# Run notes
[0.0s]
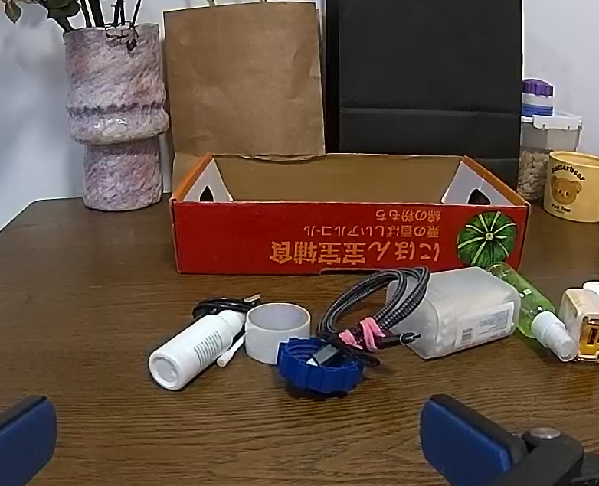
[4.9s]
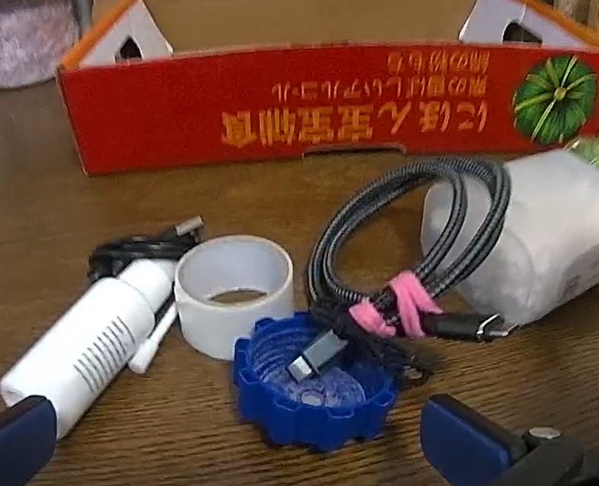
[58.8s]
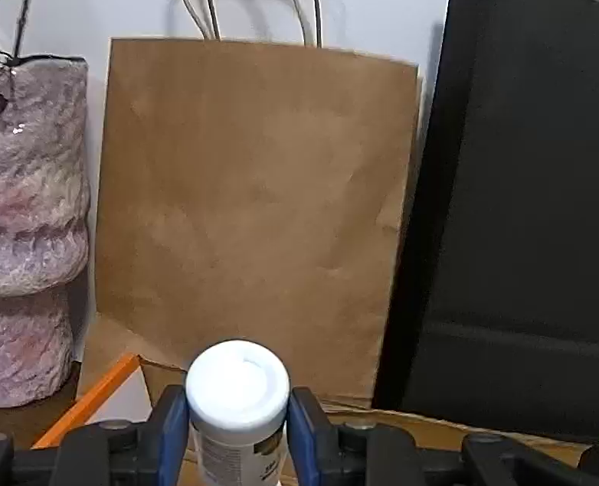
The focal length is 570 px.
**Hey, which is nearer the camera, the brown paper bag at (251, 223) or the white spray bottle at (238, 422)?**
The white spray bottle.

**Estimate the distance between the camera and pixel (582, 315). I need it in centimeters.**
Approximately 31.5cm.

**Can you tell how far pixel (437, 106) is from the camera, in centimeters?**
Approximately 35.0cm.

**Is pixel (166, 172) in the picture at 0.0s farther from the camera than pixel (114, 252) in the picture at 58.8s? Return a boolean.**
True

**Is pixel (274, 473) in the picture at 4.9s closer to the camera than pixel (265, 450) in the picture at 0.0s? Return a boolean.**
True

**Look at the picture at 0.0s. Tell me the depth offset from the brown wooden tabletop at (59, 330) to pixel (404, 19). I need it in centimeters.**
Approximately 26.2cm.

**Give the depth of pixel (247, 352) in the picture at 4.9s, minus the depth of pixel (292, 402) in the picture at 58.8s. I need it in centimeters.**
4.5cm.

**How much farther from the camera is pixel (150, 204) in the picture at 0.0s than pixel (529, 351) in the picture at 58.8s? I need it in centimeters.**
42.8cm.

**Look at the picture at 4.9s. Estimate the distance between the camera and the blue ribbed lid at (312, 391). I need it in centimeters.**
Approximately 17.0cm.

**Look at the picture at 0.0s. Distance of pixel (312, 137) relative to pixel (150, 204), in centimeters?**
Approximately 23.5cm.

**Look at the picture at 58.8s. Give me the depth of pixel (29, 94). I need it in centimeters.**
Approximately 30.1cm.

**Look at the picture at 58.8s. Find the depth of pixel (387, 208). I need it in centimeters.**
Approximately 35.8cm.

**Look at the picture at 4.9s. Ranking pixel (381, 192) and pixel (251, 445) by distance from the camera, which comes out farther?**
Pixel (381, 192).

